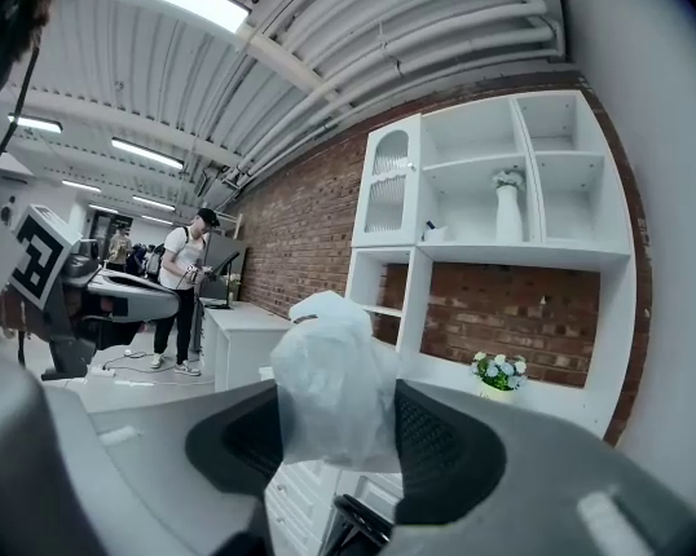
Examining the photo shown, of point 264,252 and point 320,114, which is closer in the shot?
point 320,114

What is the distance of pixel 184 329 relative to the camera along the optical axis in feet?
4.853

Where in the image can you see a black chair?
(349, 541)

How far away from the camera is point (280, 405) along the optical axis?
0.249 feet

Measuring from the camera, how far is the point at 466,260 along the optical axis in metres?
0.729

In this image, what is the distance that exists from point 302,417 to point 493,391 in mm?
661

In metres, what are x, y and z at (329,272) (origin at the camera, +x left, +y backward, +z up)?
(0.134, -1.389, 0.042)

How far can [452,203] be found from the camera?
2.692ft

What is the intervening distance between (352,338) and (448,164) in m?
0.793

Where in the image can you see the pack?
(330, 378)

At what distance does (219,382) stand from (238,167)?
2.587 m

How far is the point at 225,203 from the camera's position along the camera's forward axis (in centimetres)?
359.2

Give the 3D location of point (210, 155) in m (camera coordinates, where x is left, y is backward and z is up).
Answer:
(2.042, -2.296, 1.843)

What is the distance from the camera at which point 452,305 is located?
83.1 cm

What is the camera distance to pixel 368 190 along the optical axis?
0.848 meters

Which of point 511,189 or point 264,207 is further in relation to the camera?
point 264,207

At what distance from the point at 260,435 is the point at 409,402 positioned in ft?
0.203

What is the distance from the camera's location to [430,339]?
0.866 meters

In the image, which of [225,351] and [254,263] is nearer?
[225,351]
